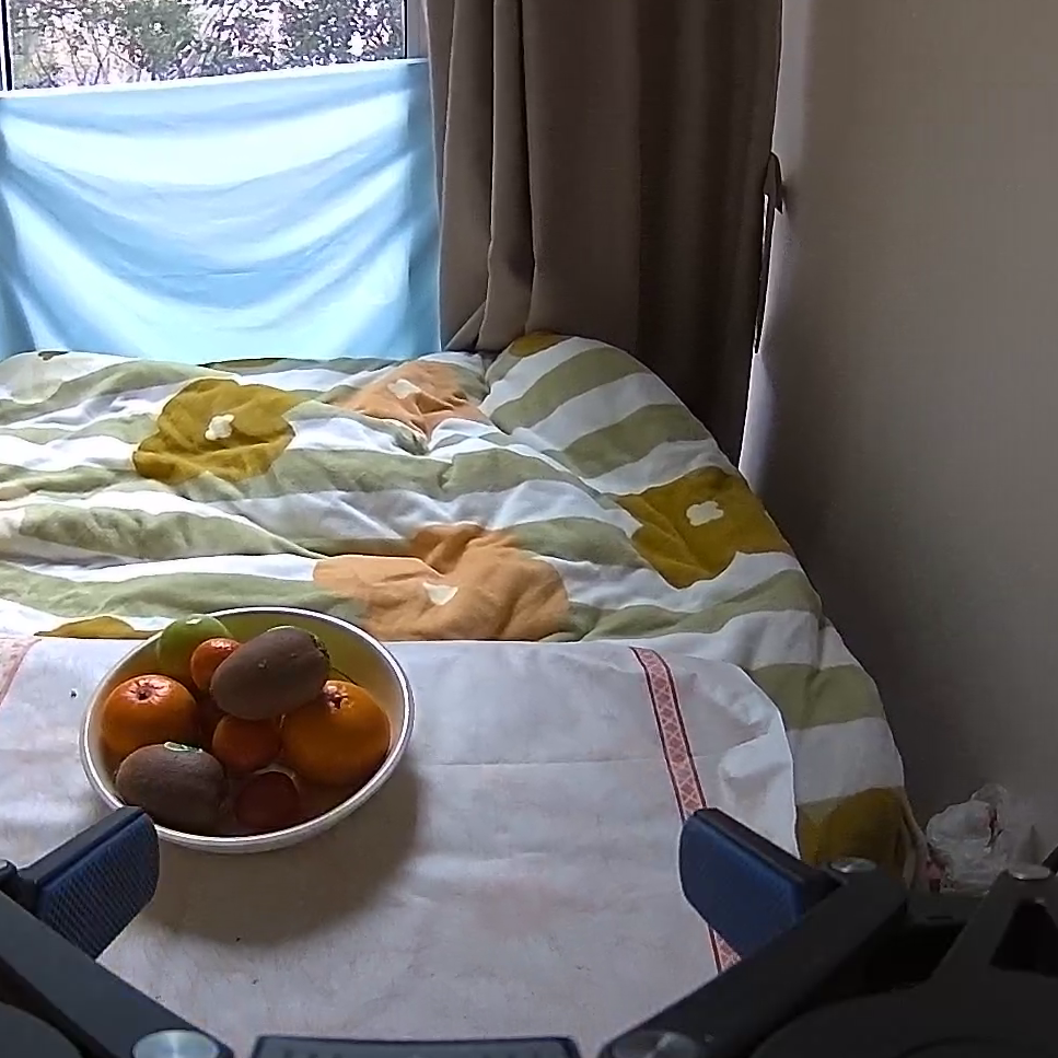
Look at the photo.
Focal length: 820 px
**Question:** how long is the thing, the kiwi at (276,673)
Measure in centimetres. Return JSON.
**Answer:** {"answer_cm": 6.8}

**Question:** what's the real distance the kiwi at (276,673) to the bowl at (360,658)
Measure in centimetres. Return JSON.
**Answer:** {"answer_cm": 10.6}

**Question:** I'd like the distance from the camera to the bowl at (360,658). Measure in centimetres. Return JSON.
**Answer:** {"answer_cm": 53.1}

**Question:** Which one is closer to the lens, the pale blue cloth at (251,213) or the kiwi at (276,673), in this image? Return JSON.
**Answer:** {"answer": "kiwi"}

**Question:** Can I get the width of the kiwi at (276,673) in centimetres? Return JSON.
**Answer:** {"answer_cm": 4.5}

